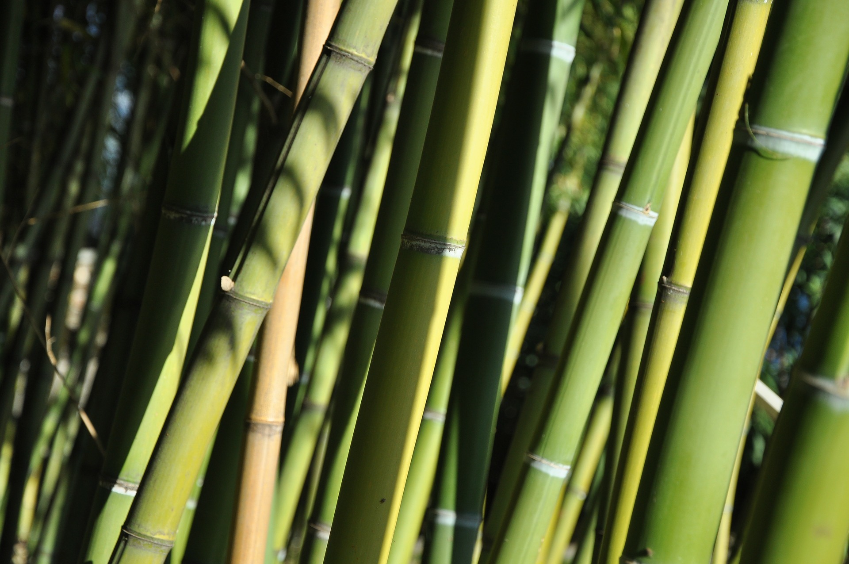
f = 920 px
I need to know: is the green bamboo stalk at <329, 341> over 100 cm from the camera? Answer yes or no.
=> Yes
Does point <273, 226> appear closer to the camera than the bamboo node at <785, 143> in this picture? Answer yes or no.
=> No
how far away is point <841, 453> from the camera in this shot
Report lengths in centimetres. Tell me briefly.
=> Around 68.4 cm.
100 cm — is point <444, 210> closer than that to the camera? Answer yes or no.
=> Yes
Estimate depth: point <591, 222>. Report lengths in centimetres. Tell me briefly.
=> Close to 116.2 cm.
